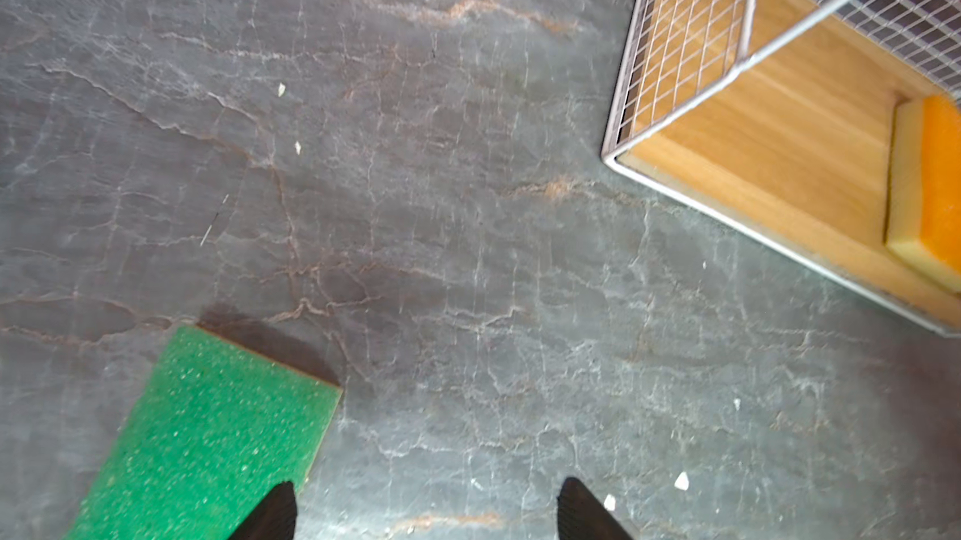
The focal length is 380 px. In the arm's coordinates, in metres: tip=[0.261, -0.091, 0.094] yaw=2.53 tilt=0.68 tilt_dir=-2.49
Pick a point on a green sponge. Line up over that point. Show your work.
Green sponge: pixel (228, 419)
Spot straight below the gripper: (377, 435)
Offset right in the picture ≈ -0.060 m
Offset up in the picture ≈ 0.012 m
Picture right, in the arm's axes = (cos(yaw), sin(yaw)) = (cos(2.53), sin(2.53)) = (-0.819, 0.574)
Picture up, in the arm's axes = (-sin(yaw), cos(yaw)) = (-0.574, -0.819)
Move = offset right × picture right + offset up × picture up = -0.060 × (-0.819, 0.574) + 0.012 × (-0.574, -0.819) = (0.042, -0.044) m
New position = tip + move = (0.261, -0.091) + (0.042, -0.044) = (0.303, -0.135) m
Length of the move = √(0.042² + (-0.044)²) = 0.061 m
Lined up before moving (within 0.02 m)? 0.061 ≥ 0.02, so no
